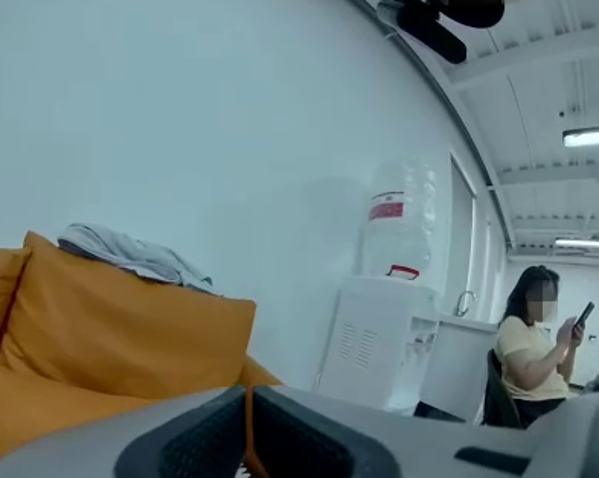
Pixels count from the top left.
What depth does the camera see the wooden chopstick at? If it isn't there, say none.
none

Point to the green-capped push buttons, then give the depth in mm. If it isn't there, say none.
none

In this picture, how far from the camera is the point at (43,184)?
344 mm

